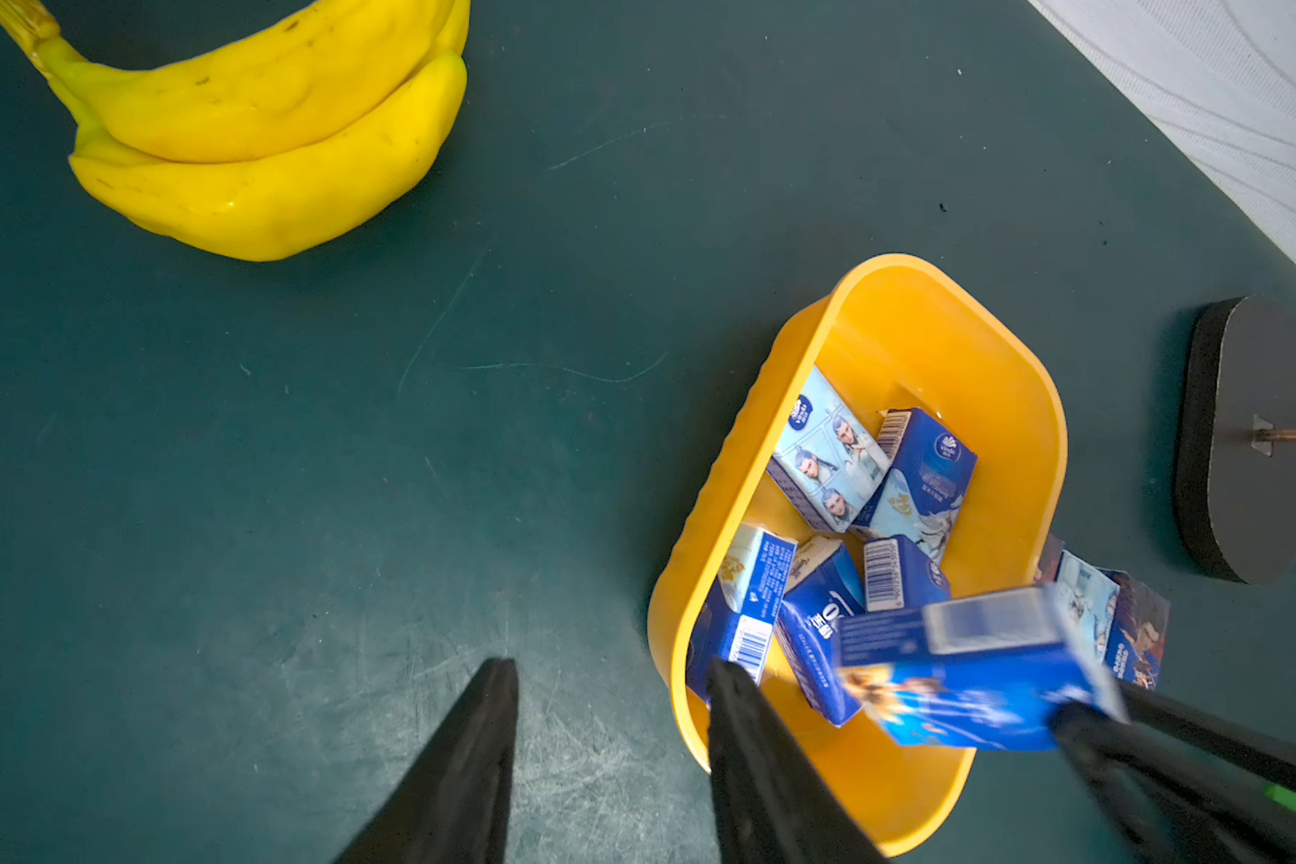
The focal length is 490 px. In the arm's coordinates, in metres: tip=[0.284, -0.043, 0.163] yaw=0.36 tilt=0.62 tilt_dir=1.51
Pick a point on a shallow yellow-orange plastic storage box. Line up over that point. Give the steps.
Shallow yellow-orange plastic storage box: at (904, 341)
Spot straight below the gripper: (529, 557)
Gap right in the image ≈ 0.215 m
Gap up in the image ≈ 0.108 m
Image right, in the arm's axes = (cos(yaw), sin(yaw)) = (cos(0.36), sin(0.36)) = (0.936, 0.352)
Image up, in the arm's axes = (-sin(yaw), cos(yaw)) = (-0.352, 0.936)
Move = gap right × image right + gap up × image up = 0.215 × (0.936, 0.352) + 0.108 × (-0.352, 0.936) = (0.163, 0.177) m
Target = tip + move = (0.284, -0.043) + (0.163, 0.177) = (0.447, 0.134) m
Length of the move = √(0.163² + 0.177²) = 0.241 m
Lined up already (within 0.02 m)? 0.241 ≥ 0.02, so no
